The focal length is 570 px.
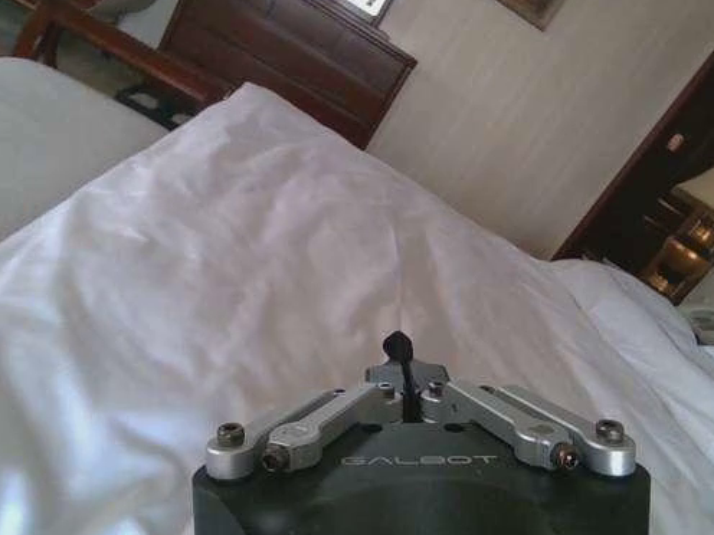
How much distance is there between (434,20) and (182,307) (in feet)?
10.22

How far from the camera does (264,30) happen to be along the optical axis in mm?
2769

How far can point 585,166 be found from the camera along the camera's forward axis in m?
3.60

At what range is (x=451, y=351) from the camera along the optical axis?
0.77 metres

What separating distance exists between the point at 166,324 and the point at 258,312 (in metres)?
0.12

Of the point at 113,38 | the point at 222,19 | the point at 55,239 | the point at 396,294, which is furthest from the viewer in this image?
the point at 222,19

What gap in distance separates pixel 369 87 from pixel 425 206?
1.73 m

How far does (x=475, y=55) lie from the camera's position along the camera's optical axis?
3.30 m

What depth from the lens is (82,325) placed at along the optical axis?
445 mm

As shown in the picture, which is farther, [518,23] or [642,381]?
[518,23]

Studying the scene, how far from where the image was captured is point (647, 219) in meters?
3.55

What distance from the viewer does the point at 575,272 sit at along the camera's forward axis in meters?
1.65

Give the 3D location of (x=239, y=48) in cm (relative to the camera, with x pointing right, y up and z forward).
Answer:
(-58.3, 109.3, 279.8)

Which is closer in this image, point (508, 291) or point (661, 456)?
point (661, 456)

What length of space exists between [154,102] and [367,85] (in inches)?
41.20

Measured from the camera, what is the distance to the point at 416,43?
10.709ft

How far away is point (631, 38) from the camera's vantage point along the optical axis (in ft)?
10.75

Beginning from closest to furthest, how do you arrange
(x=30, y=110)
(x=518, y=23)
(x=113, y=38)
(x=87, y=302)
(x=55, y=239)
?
(x=87, y=302) < (x=55, y=239) < (x=30, y=110) < (x=113, y=38) < (x=518, y=23)

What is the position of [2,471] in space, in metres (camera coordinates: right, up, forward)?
(-0.193, -0.111, 0.316)

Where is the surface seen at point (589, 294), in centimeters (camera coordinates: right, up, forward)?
(63.0, -7.2, 152.5)

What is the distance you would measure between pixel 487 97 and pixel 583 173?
828 mm

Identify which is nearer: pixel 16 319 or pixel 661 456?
pixel 16 319

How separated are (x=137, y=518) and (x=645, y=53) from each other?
3793mm
